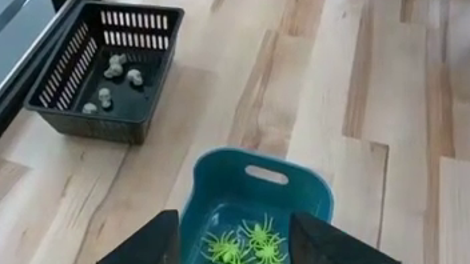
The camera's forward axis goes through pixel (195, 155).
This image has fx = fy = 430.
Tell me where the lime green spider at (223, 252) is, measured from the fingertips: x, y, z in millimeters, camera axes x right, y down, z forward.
(11, 56, 221)
